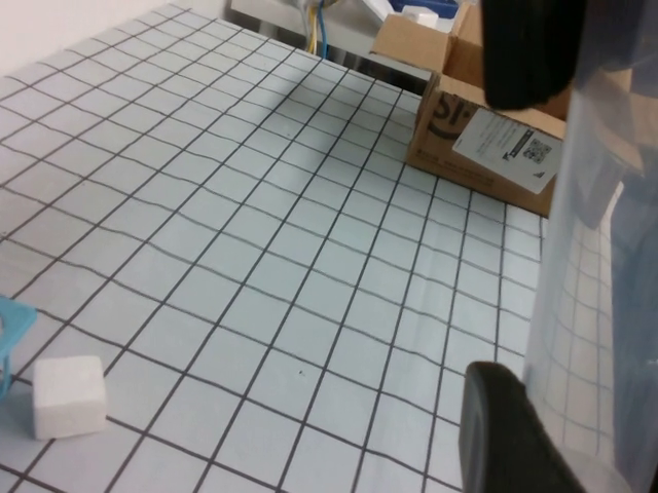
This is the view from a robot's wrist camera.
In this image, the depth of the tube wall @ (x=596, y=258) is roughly 112 millimetres.
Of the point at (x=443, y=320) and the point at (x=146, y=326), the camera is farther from the point at (x=443, y=320).
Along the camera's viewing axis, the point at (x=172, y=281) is 466 millimetres out.
